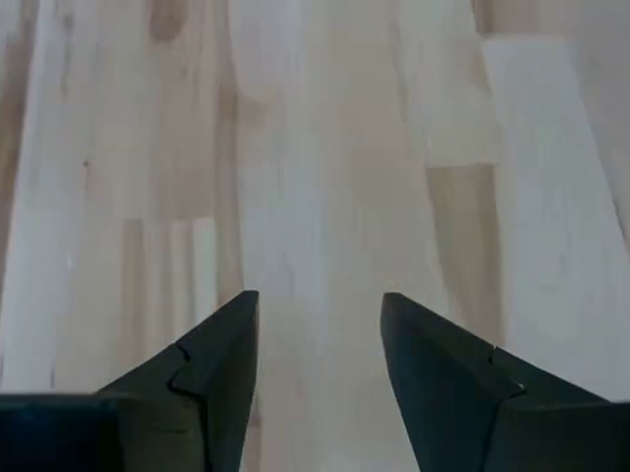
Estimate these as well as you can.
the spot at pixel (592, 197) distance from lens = 20.2 centimeters
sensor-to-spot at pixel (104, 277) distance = 17.0 centimeters
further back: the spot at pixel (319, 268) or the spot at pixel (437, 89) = the spot at pixel (437, 89)
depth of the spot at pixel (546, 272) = 18.9 centimeters
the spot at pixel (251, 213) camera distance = 18.3 centimeters
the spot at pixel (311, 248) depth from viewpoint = 18.2 centimeters
